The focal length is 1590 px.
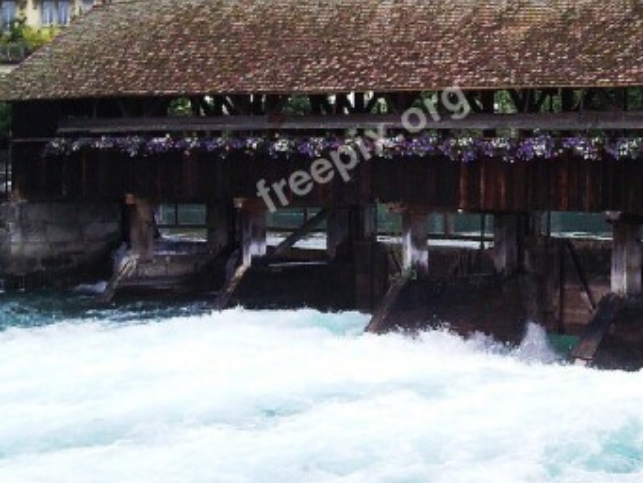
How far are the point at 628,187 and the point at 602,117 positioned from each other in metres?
1.11

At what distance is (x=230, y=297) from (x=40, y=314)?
3259mm

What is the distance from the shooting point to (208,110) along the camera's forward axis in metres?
28.5

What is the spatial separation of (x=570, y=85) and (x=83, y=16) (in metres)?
13.0

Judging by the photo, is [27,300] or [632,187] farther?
[27,300]

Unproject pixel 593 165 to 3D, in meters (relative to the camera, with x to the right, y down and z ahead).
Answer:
(3.46, -0.97, 20.18)

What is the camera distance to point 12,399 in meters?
18.4

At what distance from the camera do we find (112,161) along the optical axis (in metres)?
27.1

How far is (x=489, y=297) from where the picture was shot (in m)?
22.2

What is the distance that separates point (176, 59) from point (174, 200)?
9.28 ft

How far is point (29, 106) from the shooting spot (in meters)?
28.7

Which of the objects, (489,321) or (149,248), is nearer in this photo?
(489,321)

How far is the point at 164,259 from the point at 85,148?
238 centimetres

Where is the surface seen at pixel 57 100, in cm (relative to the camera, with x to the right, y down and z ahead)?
(-455, -243, 2778)

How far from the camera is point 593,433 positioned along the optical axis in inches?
622

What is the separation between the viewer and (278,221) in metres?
36.8

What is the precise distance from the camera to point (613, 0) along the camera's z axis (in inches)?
814

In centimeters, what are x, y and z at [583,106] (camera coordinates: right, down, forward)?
(358, -184, 2160)

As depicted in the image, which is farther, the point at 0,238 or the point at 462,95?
the point at 0,238

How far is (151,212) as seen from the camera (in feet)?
92.9

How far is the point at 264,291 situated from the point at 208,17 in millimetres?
4826
